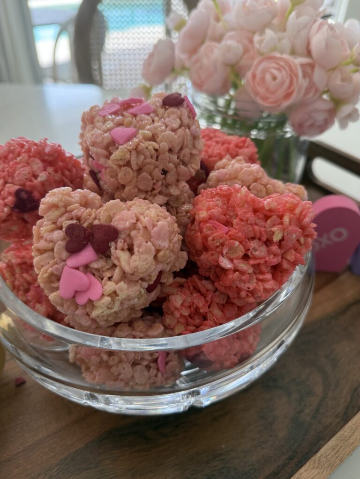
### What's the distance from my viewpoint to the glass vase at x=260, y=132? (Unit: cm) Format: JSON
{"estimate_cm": 47}

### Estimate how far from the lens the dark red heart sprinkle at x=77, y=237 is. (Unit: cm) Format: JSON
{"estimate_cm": 29}

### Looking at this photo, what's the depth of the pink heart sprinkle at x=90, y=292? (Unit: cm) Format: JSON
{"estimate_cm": 28}

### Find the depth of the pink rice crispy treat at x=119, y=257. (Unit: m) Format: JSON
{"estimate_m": 0.28}

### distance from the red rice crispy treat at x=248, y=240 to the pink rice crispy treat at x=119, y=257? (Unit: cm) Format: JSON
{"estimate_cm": 6}

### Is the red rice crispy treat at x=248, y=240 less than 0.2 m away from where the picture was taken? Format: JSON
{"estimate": false}

